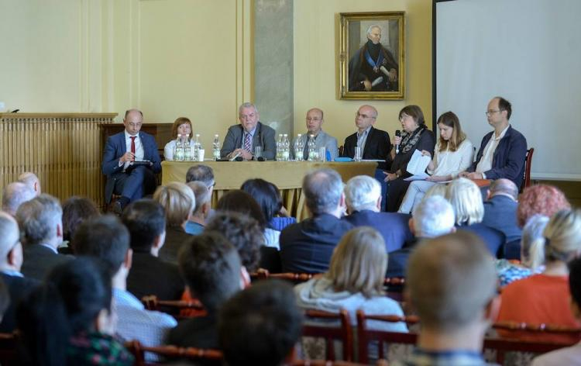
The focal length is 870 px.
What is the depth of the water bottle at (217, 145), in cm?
894.5
